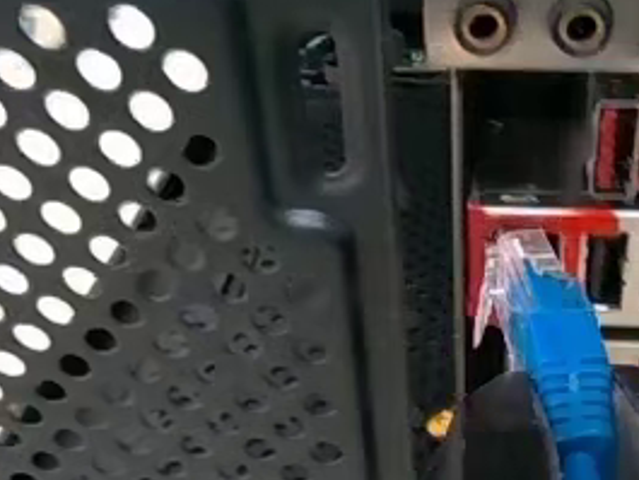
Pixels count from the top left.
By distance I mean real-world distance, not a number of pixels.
Measured point to point, point (309, 54) and point (331, 394) are 56 mm apart.
A straight line from point (343, 162) to point (114, 68) would be 31 mm long.
Between point (331, 394) and point (309, 54), the one lying at greater depth is point (331, 394).
